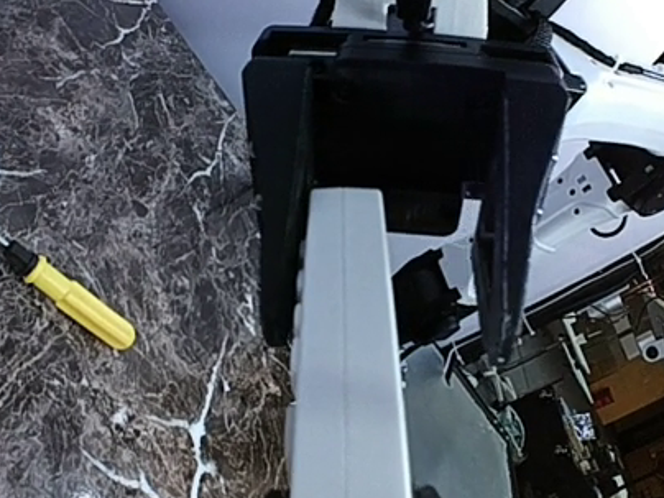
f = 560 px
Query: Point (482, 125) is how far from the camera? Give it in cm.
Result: 17.3 centimeters
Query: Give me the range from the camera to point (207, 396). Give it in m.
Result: 0.396 meters
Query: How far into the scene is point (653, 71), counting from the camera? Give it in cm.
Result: 38.1 centimeters
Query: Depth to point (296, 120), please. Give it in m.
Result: 0.149 meters
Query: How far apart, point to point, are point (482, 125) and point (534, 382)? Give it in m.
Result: 4.182 meters
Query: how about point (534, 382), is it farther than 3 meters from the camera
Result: yes
